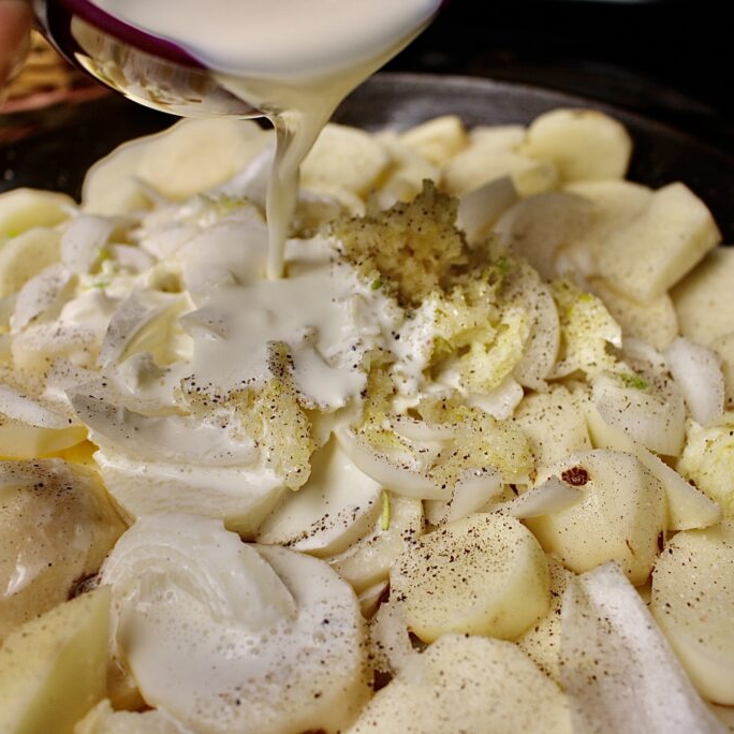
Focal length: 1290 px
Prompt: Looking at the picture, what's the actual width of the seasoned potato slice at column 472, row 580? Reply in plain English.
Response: A grasp on the seasoned potato slice at column 472, row 580 requires a jaw opening of about 0.040 m.

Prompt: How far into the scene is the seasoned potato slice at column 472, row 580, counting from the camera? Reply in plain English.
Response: In camera coordinates, the seasoned potato slice at column 472, row 580 has a depth of 0.324 m.

